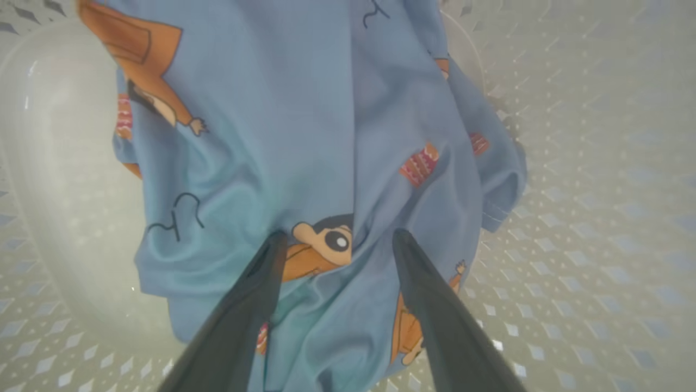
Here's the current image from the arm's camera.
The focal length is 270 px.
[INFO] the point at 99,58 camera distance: 0.091 meters.
